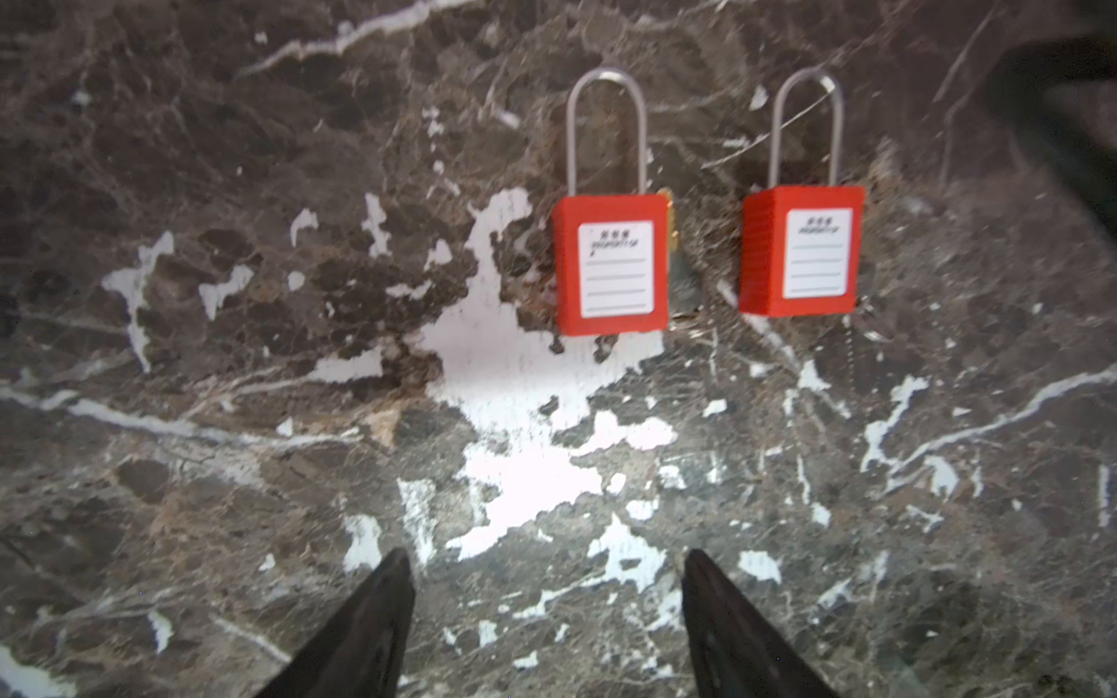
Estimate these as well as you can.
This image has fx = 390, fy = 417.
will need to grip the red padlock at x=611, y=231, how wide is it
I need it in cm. approximately 3.8 centimeters
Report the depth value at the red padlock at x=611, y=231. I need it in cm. approximately 13.5 centimeters
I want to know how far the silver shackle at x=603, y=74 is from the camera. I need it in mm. approximately 136 millimeters
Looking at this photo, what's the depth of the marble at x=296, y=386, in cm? approximately 14.6 centimeters
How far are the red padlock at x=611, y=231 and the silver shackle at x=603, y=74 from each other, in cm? approximately 5.1 centimeters
